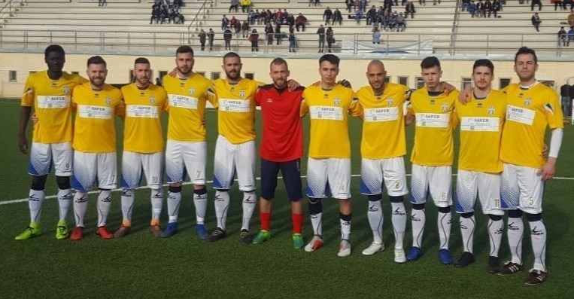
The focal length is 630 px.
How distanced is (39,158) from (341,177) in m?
3.73

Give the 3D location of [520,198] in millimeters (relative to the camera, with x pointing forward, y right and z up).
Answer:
(6661, 2452, -514)

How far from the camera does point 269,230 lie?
8.19 m

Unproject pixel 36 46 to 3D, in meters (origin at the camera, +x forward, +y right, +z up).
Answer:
(40.62, -16.05, 6.60)

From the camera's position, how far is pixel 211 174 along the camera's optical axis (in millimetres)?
12884

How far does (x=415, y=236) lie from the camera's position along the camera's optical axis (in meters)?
7.46

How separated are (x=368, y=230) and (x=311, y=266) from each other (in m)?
1.84

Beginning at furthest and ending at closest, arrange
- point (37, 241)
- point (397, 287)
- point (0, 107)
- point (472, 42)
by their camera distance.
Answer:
point (472, 42) > point (0, 107) > point (37, 241) > point (397, 287)

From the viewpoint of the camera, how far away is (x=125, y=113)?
8.10m

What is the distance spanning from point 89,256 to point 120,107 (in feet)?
6.42

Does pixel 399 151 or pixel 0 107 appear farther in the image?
pixel 0 107

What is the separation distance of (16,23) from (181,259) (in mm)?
42135

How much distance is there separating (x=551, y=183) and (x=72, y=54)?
33.3 meters

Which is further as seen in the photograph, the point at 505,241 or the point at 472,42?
the point at 472,42

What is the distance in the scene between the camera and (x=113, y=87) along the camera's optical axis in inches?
317

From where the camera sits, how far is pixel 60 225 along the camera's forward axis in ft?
25.8

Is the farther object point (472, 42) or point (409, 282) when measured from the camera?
point (472, 42)

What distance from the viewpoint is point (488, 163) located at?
22.3 ft

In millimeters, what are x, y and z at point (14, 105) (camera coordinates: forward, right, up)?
(30783, -13220, 2118)

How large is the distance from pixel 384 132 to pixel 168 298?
119 inches

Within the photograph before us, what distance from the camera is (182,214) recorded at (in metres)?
9.35

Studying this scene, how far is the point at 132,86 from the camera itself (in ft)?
26.5

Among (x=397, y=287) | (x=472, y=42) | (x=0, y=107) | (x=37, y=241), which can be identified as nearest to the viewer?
(x=397, y=287)
